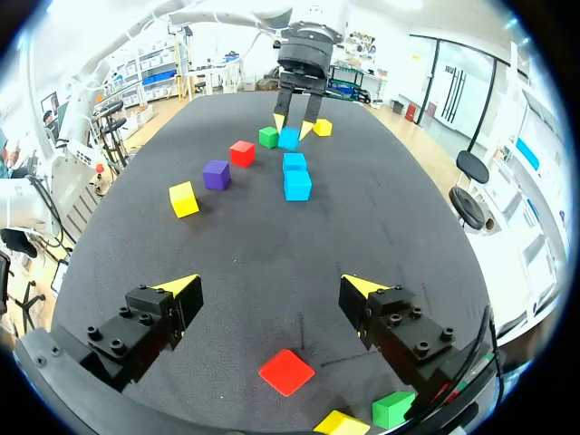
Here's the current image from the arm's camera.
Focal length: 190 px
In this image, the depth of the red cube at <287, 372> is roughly 3.9 inches.
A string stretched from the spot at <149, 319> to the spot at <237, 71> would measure 159.2 inches.
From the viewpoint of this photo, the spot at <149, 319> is 2.0 inches away.
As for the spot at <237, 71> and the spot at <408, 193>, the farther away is the spot at <237, 71>.
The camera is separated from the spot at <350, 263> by 7.8 inches.
